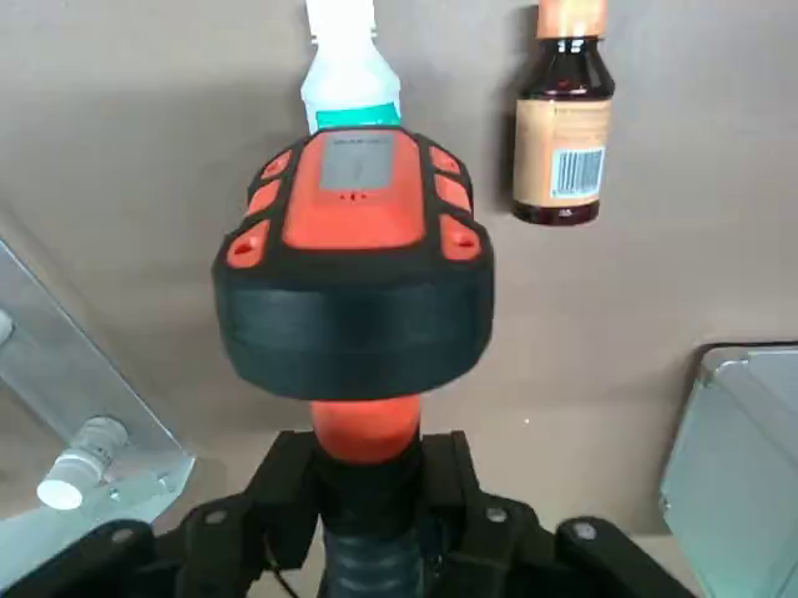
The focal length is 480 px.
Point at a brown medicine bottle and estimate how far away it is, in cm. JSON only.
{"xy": [569, 87], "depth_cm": 21.1}
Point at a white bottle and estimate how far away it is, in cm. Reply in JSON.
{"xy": [350, 87], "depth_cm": 20.7}
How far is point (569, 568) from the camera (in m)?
0.093
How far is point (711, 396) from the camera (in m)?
0.311
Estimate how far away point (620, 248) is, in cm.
28.9
